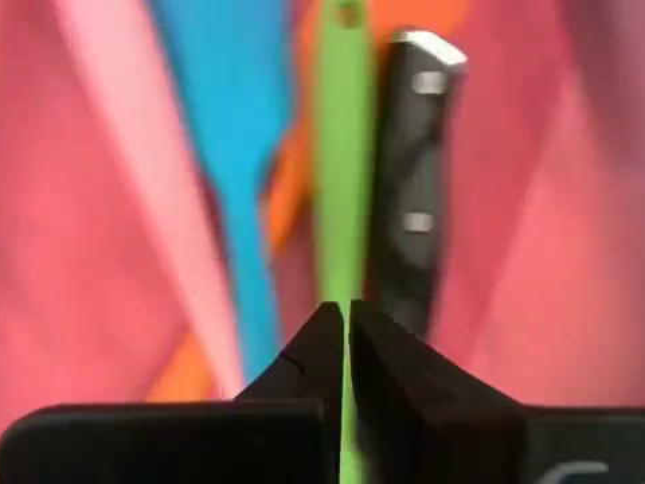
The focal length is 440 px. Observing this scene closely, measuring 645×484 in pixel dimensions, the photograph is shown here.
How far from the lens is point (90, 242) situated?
0.13 metres

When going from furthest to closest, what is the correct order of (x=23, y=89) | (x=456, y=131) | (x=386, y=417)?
(x=456, y=131)
(x=23, y=89)
(x=386, y=417)

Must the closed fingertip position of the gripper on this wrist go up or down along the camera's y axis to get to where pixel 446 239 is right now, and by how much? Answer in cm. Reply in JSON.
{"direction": "up", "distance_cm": 2.1}

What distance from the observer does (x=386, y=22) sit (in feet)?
0.40

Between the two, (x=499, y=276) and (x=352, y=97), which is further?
(x=499, y=276)

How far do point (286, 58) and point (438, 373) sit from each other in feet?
0.30

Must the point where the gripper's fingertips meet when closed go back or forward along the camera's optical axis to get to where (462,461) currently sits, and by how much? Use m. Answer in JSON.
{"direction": "back", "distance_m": 0.063}

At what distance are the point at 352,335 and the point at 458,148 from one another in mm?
82

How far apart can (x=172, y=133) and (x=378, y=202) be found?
62 mm

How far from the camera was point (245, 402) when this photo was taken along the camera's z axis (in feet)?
0.12

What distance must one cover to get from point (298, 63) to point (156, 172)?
1.98 inches

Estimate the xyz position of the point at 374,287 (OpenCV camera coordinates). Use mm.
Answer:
(16, 14, 138)

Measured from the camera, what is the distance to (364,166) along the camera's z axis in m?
0.13

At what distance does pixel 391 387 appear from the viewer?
0.07 m

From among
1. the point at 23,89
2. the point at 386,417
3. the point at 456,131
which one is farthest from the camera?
the point at 456,131

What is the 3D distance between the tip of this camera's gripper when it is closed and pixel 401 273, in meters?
0.03

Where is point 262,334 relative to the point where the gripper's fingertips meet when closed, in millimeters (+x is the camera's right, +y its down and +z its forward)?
(-26, 9, 28)

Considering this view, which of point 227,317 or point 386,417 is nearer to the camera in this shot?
point 386,417

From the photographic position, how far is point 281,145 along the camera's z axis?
0.416 feet

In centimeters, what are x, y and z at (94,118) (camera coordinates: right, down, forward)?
(-6.3, -3.4, 11.8)

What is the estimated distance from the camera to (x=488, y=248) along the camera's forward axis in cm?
15.6

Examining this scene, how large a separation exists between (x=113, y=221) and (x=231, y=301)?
4.2 centimetres

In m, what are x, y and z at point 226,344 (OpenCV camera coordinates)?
(-0.030, 0.032, 0.136)

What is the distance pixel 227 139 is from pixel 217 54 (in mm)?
22

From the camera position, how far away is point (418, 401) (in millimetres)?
60

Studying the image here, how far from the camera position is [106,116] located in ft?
0.39
